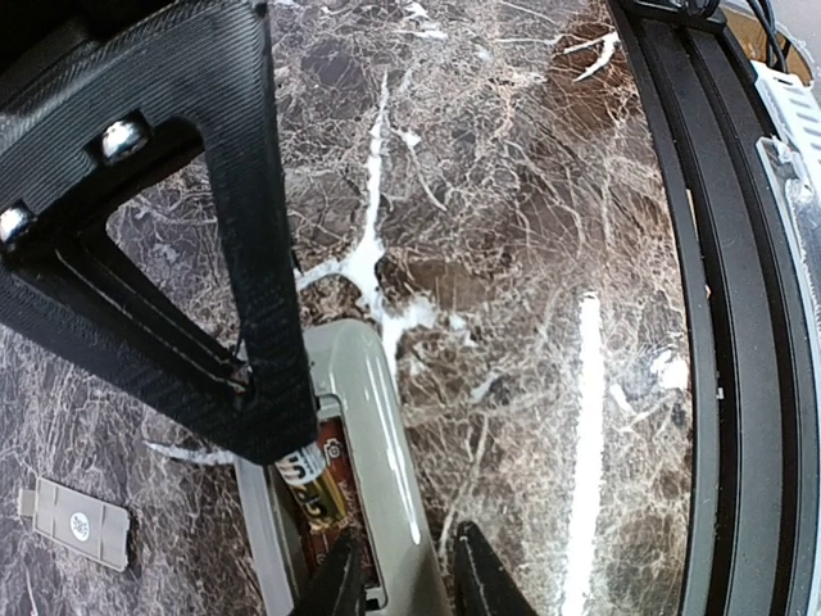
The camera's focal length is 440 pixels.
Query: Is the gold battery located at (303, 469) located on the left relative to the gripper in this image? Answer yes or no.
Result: Yes.
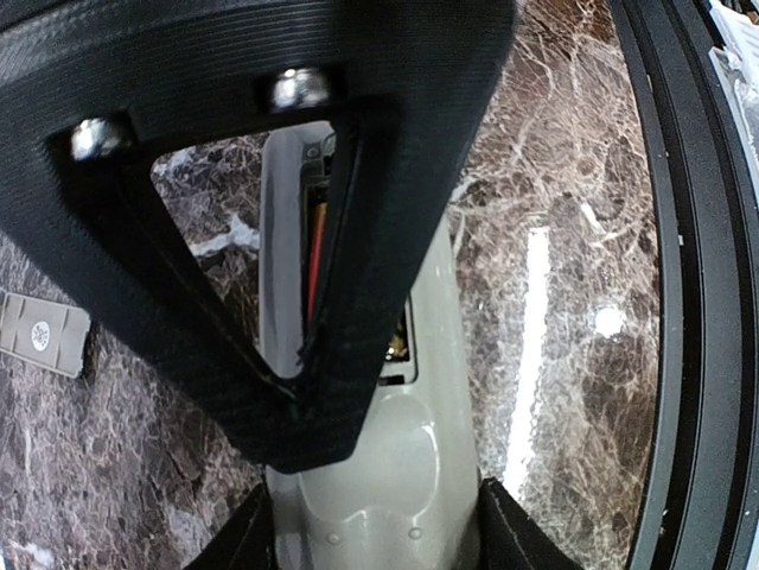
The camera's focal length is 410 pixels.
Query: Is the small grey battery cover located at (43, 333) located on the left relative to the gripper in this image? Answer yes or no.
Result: Yes.
